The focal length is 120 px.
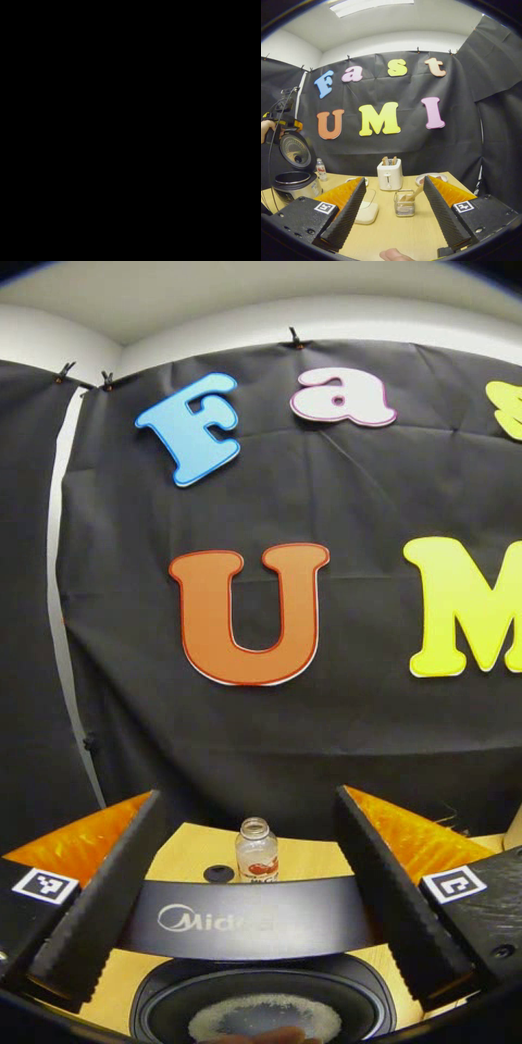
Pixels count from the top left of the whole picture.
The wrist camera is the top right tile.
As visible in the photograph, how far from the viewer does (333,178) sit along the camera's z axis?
76.1cm

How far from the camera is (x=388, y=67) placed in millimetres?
1052

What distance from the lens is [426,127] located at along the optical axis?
3.036 ft

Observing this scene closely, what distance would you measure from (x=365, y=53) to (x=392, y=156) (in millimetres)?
1402

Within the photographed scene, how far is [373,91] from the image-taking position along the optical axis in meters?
1.041

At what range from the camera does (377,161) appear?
0.952 meters

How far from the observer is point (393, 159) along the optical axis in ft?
2.320

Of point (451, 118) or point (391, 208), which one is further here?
point (451, 118)

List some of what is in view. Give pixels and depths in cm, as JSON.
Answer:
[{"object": "chopstick holder", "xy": [404, 204], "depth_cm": 34.1}, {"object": "spoon", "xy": [416, 193], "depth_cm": 33.6}]

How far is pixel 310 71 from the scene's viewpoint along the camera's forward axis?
1.112 meters

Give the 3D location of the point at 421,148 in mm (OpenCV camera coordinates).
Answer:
(246, 170, 920)

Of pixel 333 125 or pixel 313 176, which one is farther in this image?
pixel 333 125

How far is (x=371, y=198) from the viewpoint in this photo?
0.492 metres

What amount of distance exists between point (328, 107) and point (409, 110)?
798 mm

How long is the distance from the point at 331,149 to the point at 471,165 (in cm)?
133.0

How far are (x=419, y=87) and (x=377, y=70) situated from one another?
1.578ft

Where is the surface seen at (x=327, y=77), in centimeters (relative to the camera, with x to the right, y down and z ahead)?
(-75.1, -71.3, 108.2)
